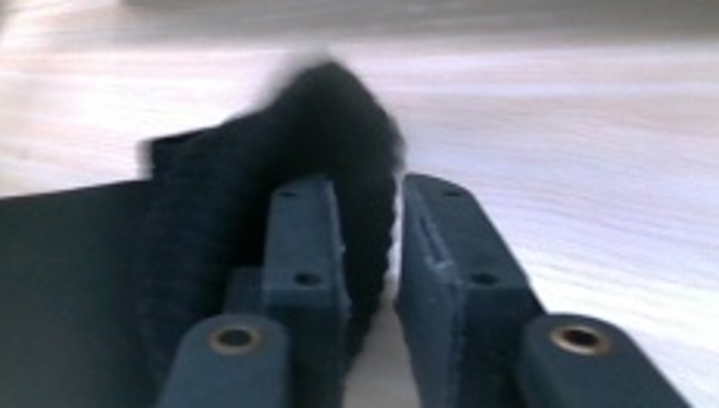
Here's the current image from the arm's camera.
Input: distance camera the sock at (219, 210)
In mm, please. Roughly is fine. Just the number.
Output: 110
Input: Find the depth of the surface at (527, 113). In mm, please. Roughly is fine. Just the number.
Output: 172
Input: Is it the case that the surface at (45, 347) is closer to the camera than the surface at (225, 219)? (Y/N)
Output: N.
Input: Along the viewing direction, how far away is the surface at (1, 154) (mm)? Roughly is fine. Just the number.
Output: 268
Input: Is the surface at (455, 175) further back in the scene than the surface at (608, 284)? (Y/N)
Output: Y.
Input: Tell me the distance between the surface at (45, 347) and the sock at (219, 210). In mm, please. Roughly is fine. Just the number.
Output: 120
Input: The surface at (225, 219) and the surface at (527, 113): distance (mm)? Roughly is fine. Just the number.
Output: 92
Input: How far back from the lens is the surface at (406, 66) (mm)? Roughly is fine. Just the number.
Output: 195
